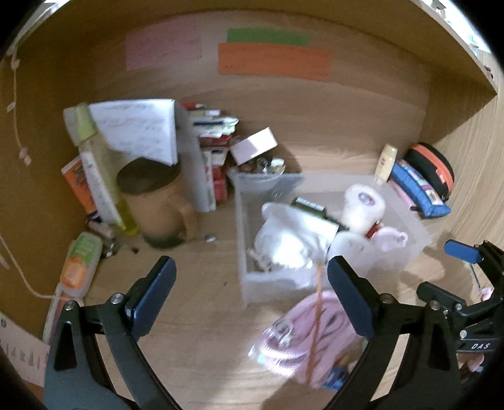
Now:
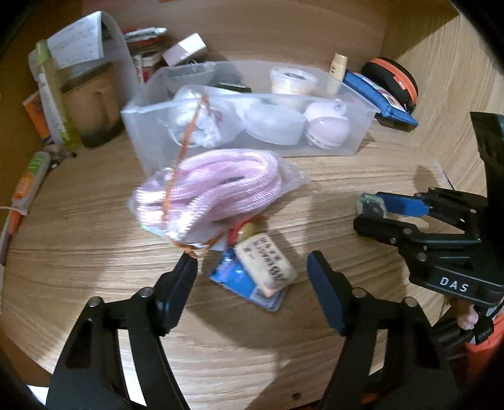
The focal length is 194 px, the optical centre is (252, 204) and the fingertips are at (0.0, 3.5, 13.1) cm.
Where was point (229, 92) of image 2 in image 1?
[311, 219]
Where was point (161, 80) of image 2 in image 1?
[241, 194]
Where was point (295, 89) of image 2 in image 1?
[367, 216]
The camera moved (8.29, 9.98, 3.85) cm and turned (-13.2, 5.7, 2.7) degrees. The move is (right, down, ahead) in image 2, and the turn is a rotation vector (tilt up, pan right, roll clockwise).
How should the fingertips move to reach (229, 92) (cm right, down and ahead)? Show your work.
Match in image 1: (311, 219)
Lens distortion: too large to triangulate
Depth by eye ~ 21.6 cm
Right of the camera ~ -2.9 cm
Down from the camera ~ -14.1 cm
From the fingertips = (right, down, depth) - fingertips = (-2.9, -14.1, 21.6) - (0.0, 3.5, 13.1) = (-2.9, -17.6, 8.5) cm
Would the fingertips close on that exact spot? no
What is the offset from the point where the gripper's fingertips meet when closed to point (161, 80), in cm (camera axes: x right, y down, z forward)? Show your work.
Match in image 1: (241, 194)
Lens distortion: too large to triangulate
Depth by eye ~ 20.4 cm
Right of the camera ~ -12.4 cm
Down from the camera ~ -16.9 cm
From the fingertips = (right, down, depth) - fingertips = (-12.4, -16.9, 20.4) - (0.0, 3.5, 13.1) = (-12.4, -20.4, 7.3) cm
Would the fingertips close on that exact spot? no
